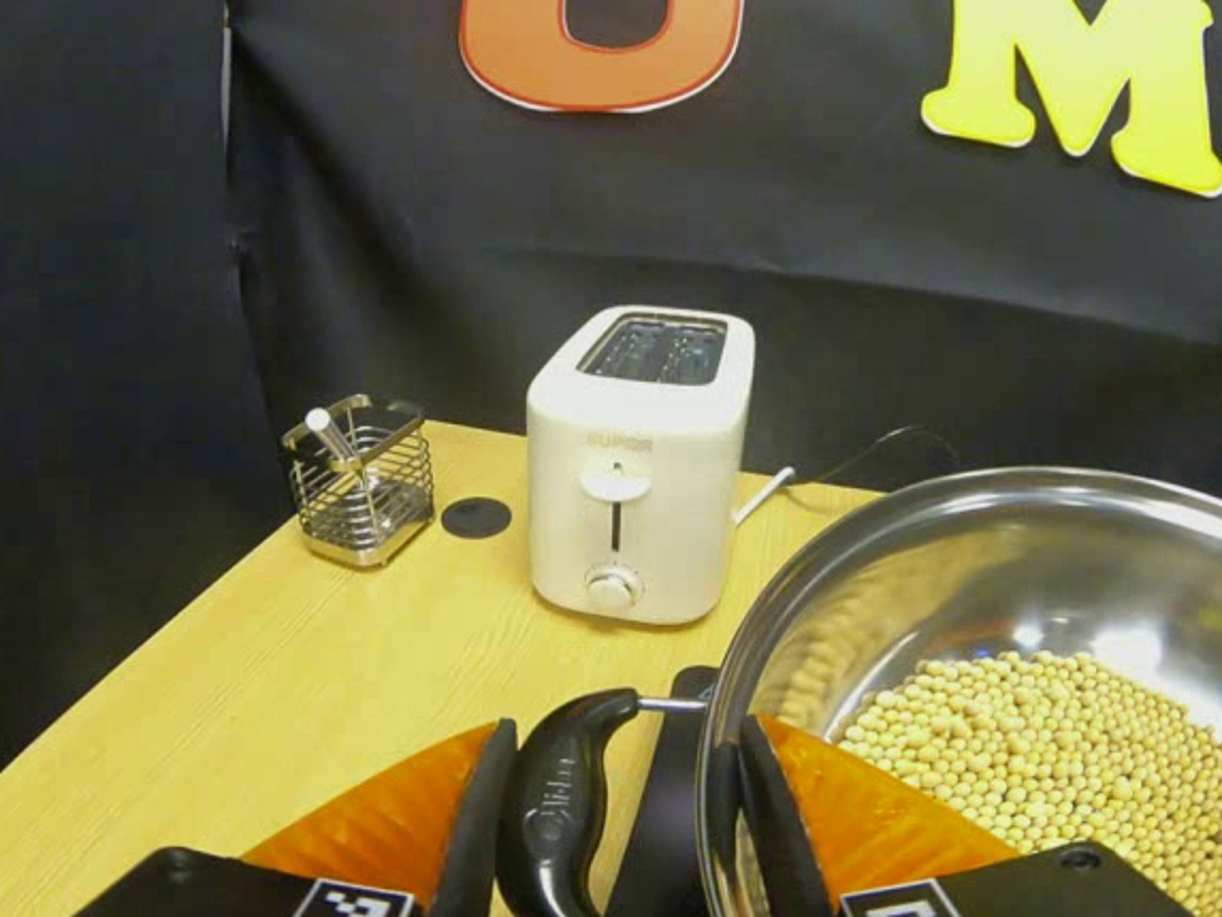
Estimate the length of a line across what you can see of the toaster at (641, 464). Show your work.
True size: about 11.9 cm
Endpoints: (527, 453), (739, 474)
Size in the image = sqrt((739 - 527)^2 + (474 - 453)^2) = 213 px
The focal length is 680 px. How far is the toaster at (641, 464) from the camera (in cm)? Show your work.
Distance = focal length * true size / size in the image = 680 * 11.9 / 213 = 38.0 cm
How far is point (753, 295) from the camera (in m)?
0.672
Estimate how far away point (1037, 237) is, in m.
0.589
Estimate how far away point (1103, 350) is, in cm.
61.2
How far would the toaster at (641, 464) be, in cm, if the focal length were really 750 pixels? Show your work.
Distance = focal length * true size / size in the image = 750 * 11.9 / 213 = 41.9 cm
